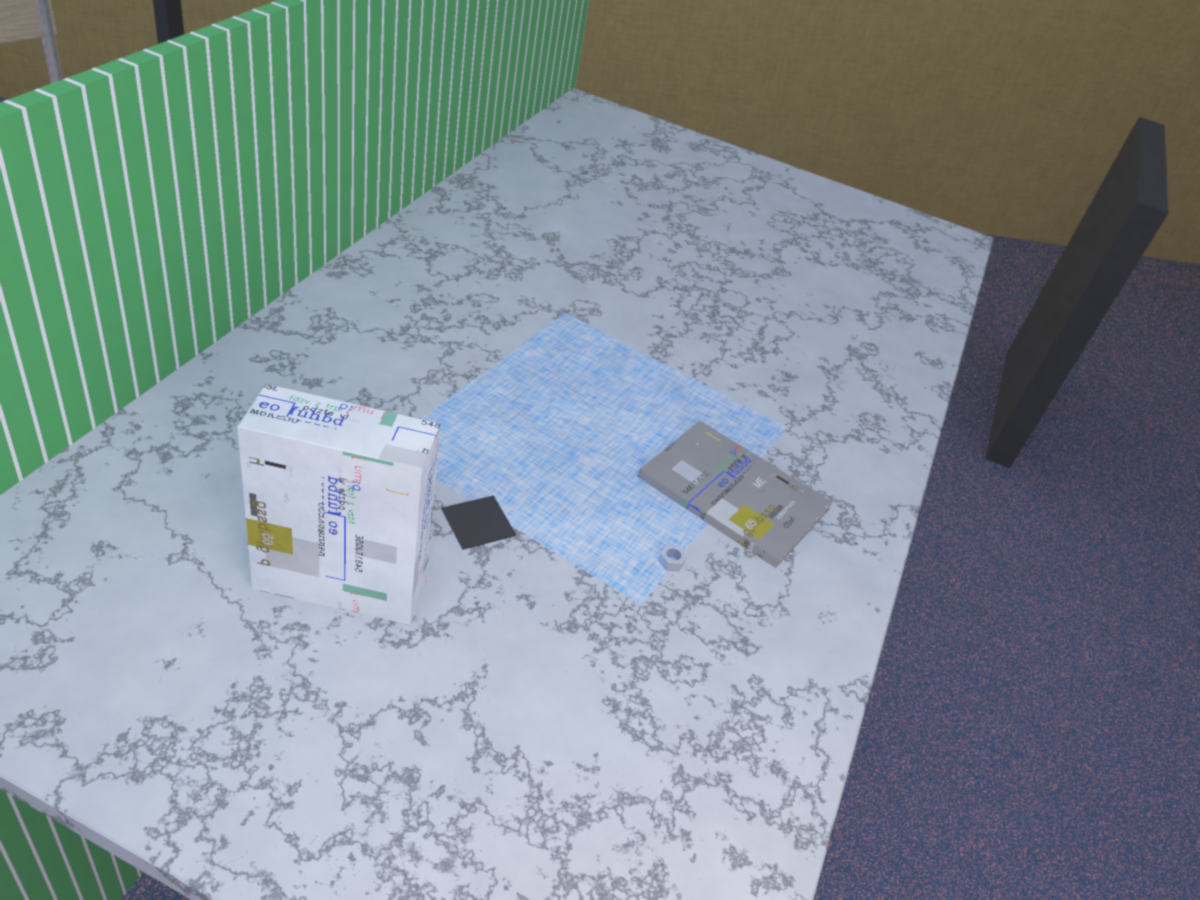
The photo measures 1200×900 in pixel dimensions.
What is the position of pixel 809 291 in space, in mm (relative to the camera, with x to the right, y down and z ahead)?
(331, -251, 1568)

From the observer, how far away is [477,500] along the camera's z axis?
110.2cm

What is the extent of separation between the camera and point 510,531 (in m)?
1.077

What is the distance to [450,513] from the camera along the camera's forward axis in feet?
3.547

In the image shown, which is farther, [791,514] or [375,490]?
[791,514]

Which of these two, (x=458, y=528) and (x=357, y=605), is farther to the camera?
(x=458, y=528)

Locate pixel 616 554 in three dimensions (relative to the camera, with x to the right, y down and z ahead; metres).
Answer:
(0.018, 0.114, 1.084)

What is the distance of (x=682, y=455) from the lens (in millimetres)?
1205

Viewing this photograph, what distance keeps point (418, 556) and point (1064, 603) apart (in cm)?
205.2

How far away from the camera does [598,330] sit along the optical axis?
4.556ft

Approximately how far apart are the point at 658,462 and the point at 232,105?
2.039 ft

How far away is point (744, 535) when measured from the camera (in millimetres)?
1122

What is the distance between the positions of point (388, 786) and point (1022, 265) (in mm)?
3577

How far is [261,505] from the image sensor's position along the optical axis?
0.885 m

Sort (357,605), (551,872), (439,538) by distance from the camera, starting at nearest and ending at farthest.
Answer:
(551,872)
(357,605)
(439,538)

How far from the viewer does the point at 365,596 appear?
949 millimetres

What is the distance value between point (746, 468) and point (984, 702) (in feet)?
4.279
